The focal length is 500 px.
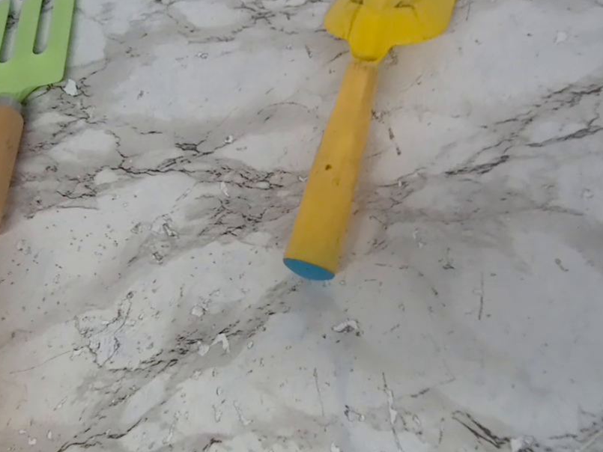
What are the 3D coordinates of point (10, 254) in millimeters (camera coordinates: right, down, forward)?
(-170, 16, 285)

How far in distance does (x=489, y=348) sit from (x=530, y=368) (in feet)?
0.057

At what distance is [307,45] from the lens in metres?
0.303

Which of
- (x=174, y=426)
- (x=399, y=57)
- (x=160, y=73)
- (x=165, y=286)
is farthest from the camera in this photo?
(x=160, y=73)

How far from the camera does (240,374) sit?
23.6 cm

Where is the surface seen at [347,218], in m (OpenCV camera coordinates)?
(0.021, -0.003, 0.239)

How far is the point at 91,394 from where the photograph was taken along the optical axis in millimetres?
244

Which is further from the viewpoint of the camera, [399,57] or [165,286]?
[399,57]

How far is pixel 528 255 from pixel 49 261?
0.250 meters

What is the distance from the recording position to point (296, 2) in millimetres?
318

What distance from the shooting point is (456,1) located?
29.5 centimetres

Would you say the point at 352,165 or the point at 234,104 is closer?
the point at 352,165

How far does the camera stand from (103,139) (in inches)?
11.98

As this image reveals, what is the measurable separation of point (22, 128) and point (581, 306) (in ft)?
1.078

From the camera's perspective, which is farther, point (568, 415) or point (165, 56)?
point (165, 56)

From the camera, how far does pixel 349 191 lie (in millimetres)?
239

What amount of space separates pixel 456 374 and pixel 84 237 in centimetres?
20.7

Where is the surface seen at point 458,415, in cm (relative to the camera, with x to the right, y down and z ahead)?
(6.6, 7.5, 21.4)

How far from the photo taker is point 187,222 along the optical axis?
0.272 meters

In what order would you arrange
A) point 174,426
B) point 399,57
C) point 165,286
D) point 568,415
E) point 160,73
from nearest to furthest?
point 568,415 < point 174,426 < point 165,286 < point 399,57 < point 160,73

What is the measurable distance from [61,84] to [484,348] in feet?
0.962

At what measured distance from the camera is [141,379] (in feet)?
0.797

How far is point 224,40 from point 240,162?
0.083 m
